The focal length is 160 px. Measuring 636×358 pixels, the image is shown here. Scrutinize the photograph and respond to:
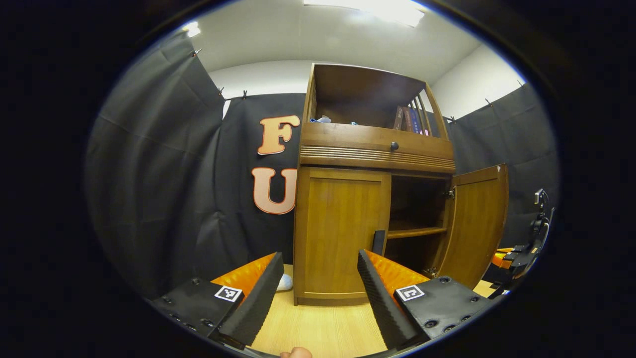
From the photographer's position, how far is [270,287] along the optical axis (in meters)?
0.095

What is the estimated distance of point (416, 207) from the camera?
0.654 meters

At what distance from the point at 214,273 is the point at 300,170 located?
943 mm

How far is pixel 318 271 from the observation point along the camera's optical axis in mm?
403

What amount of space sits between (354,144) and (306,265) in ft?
1.375

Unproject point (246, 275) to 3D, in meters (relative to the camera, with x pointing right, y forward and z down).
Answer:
(-0.052, 0.090, 0.080)

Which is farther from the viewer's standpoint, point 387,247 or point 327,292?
point 387,247

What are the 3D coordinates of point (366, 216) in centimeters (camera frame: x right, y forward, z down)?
(13.7, 41.5, 11.1)

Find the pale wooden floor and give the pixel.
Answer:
(318, 328)

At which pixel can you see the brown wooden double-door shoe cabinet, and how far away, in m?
[377,149], 0.426 m

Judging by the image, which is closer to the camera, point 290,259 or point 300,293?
point 300,293

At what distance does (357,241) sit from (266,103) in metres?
1.185

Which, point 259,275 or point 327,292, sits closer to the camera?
point 259,275

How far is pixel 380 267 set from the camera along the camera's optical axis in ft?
0.343

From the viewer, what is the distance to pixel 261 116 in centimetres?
100.3

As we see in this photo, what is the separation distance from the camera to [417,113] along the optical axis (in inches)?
24.79

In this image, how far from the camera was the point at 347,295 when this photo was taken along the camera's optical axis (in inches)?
15.06

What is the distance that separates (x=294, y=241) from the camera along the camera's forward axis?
41.5 cm

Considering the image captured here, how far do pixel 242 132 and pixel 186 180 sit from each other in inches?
21.82
